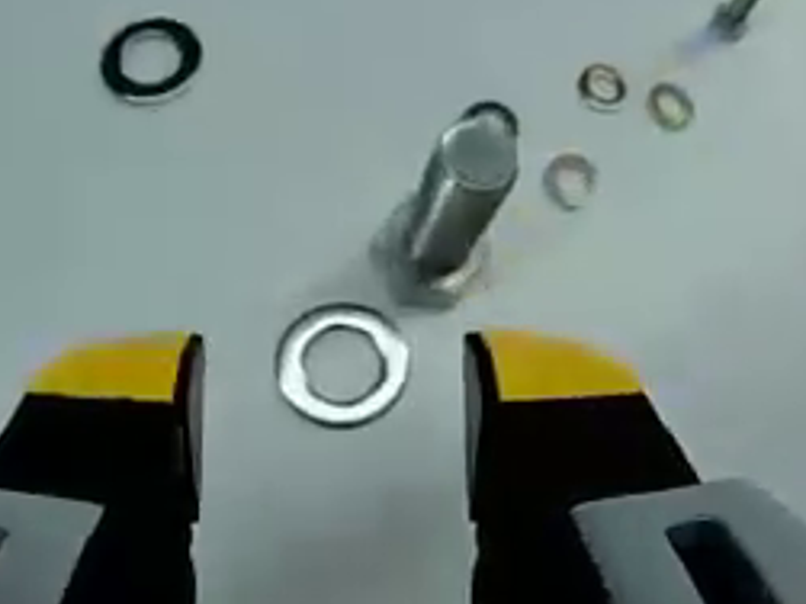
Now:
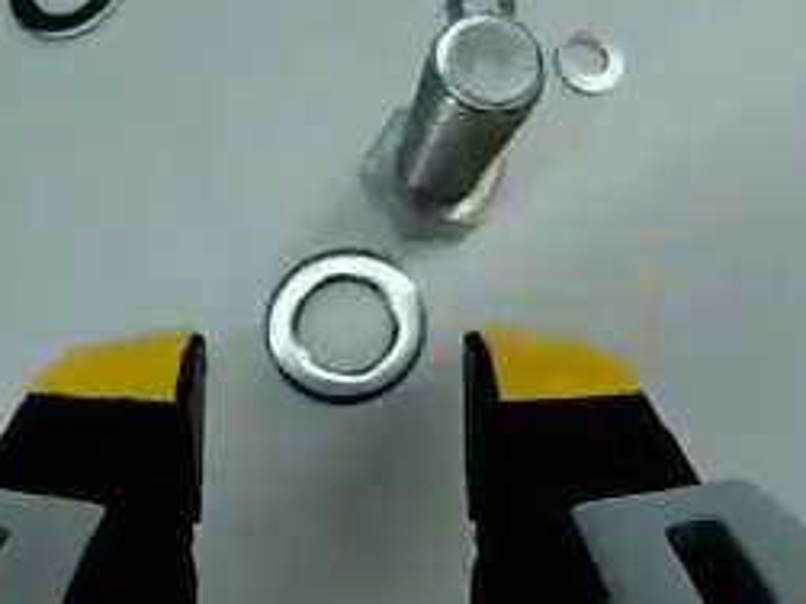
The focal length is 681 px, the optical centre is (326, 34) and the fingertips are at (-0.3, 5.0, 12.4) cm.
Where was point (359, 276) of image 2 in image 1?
[357, 327]
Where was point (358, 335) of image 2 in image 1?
[353, 375]
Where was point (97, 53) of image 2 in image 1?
[169, 122]
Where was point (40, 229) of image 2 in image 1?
[95, 256]
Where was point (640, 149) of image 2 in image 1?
[612, 264]
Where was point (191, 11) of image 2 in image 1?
[251, 99]
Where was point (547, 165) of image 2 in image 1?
[529, 259]
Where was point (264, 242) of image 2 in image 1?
[284, 291]
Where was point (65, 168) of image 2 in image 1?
[127, 210]
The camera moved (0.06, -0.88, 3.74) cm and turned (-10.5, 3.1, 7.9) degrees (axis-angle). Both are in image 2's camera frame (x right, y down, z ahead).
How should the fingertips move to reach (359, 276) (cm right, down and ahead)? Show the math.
Match in image 1: (357, 327)
Lens distortion: too large to triangulate
Estimated depth ~ 15.0 cm
Right of the camera ~ 0.8 cm
Down from the camera ~ 5.6 cm
Offset = (right, down, depth) - fingertips = (0.8, 5.6, 15.0) - (-0.3, 5.0, 12.4) = (1.1, 0.6, 2.6) cm
Is that point where the fingertips would close? no
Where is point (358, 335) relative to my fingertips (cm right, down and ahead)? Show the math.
Match in image 1: (353, 375)
Lens distortion: too large to triangulate
Estimated depth ~ 14.4 cm
Right of the camera ~ 0.7 cm
Down from the camera ~ 6.8 cm
Offset = (right, down, depth) - fingertips = (0.7, 6.8, 14.4) - (-0.3, 5.0, 12.4) = (1.0, 1.8, 2.0) cm
Is that point where the fingertips would close? no
